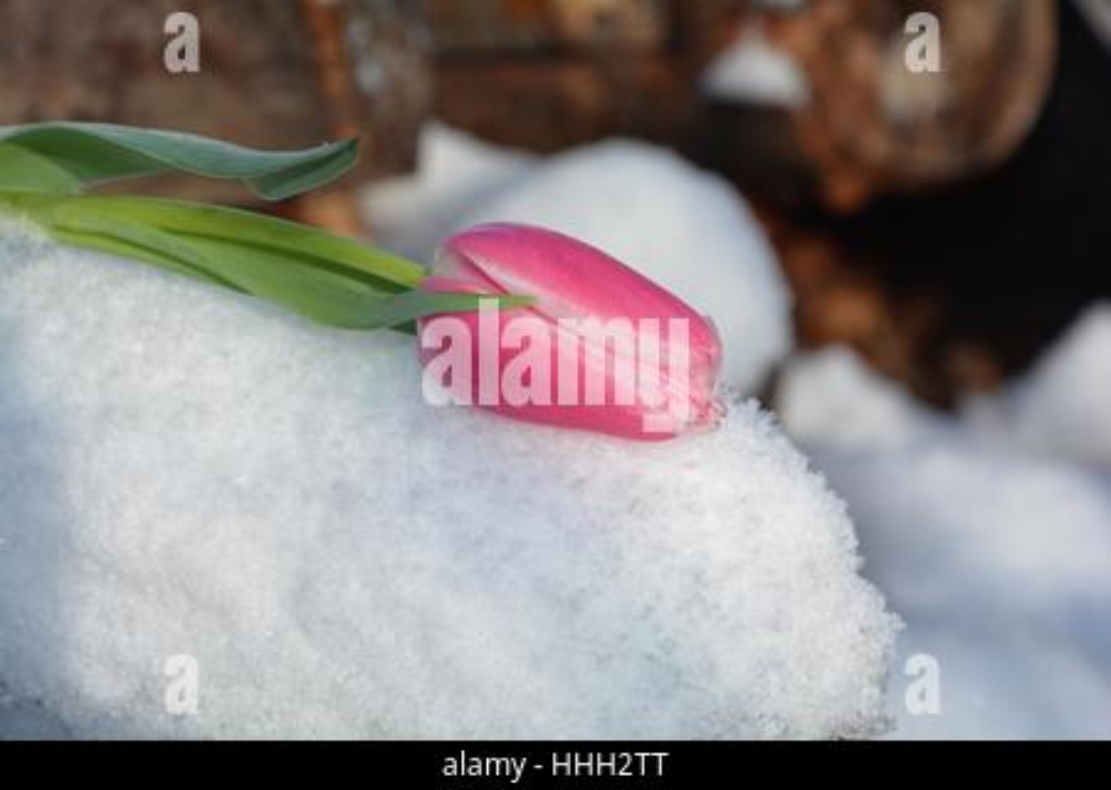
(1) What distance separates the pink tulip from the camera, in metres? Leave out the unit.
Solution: 0.485
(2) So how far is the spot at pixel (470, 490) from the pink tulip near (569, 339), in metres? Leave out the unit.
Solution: 0.033
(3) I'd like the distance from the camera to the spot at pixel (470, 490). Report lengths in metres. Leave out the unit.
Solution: 0.484
